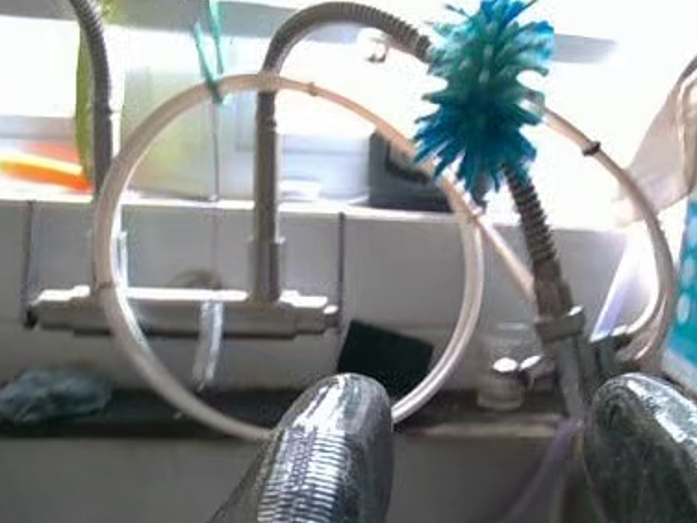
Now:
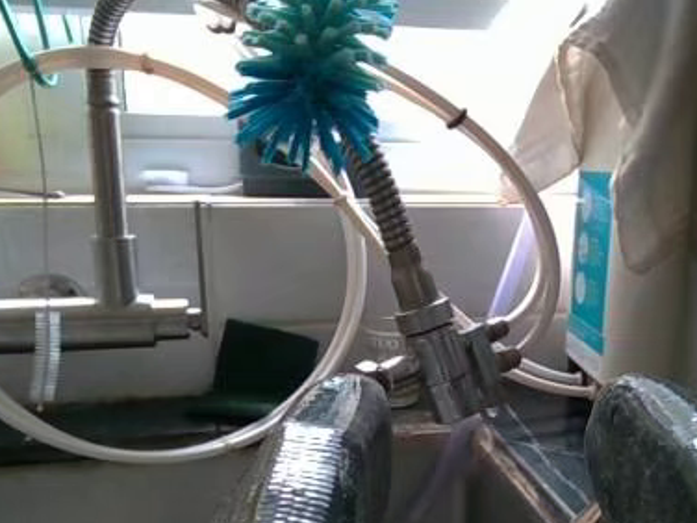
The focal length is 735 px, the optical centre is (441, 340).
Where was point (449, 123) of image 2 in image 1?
[585, 151]
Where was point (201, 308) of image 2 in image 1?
[337, 308]
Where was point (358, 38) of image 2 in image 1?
[524, 76]
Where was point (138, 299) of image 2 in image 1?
[282, 297]
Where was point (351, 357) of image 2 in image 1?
[466, 361]
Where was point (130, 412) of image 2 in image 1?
[264, 399]
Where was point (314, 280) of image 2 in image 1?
[434, 289]
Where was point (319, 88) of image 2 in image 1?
[491, 118]
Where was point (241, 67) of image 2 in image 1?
[428, 99]
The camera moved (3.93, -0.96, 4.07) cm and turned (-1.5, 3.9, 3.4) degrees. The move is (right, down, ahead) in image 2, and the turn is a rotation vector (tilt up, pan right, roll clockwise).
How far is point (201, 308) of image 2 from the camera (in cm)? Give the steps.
In image 1: (337, 308)
Lens distortion: small
Without the rotation = (337, 308) rotated by (1.5, -3.9, -3.4) degrees = (283, 296)
Disparity in x = 283 - 201 = 82 px
Pixels from centre = 283 - 441 = -158 px
Depth = (focal length × move right - pixels from centre × move ahead) / disparity = (735 × 3.93 - (-158) × 4.07) / 82 = (2888.55 - (-643.06)) / 82 = 3531.61 / 82 = 43.1 cm
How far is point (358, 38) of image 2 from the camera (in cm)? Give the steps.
In image 1: (524, 76)
Lens distortion: small
Without the rotation = (524, 76) rotated by (1.5, -3.9, -3.4) degrees = (458, 52)
Disparity in x = 458 - 358 = 100 px
Pixels from centre = 458 - 441 = 17 px
Depth = (focal length × move right - pixels from centre × move ahead) / disparity = (735 × 3.93 - 17 × 4.07) / 100 = (2888.55 - 69.19) / 100 = 2819.36 / 100 = 28.2 cm
